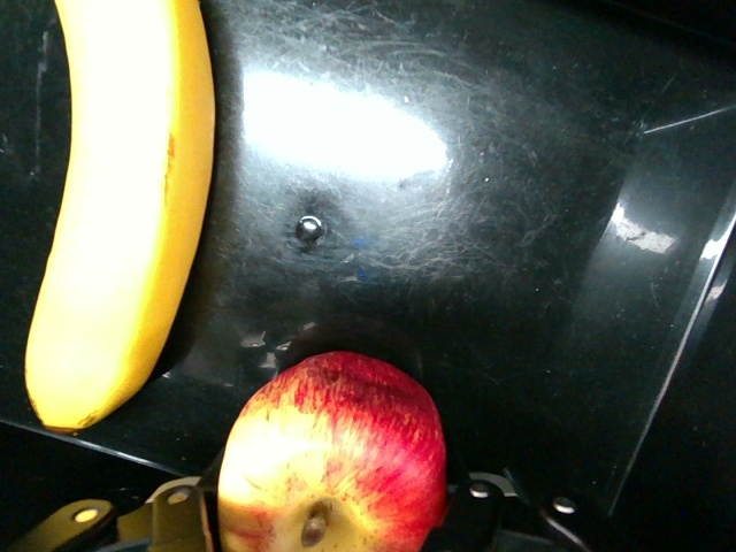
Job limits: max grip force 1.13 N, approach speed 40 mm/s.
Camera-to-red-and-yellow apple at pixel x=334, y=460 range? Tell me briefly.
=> Maybe 11.0 centimeters.
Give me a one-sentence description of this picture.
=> A wrist-camera view shows a red-and-yellow apple between the gripper's jaws and a yellow banana off to the left, over a scratched, shiny black surface.
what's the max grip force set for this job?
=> The max grip force is 1.13 N.
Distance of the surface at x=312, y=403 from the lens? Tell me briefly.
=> Approximately 11.9 centimeters.
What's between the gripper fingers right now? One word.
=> Apple
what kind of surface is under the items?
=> Scratched, glossy black surface
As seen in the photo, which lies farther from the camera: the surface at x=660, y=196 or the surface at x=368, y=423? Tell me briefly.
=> Looks like the surface at x=660, y=196.
